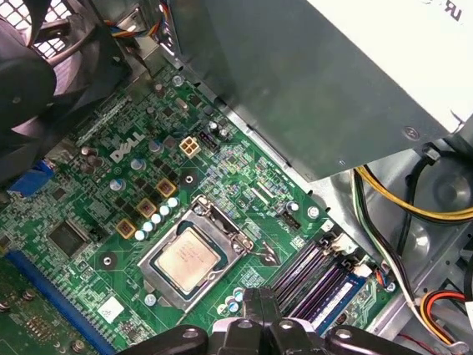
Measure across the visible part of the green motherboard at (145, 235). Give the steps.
True span ≈ 15.8 cm
Edge pixels: (74, 306), (246, 137)
Apparent span = √((246 - 74)² + (306 - 137)²) = 241 px
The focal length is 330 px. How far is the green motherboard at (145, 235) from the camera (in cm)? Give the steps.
Distance from the camera = focal length × true span / apparent span = 330 × 15.8 / 241 = 21.6 cm
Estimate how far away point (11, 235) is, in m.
0.213
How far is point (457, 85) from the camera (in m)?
0.093
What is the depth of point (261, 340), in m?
0.101
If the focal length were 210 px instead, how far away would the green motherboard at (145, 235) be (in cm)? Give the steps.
Distance from the camera = focal length × true span / apparent span = 210 × 15.8 / 241 = 13.8 cm
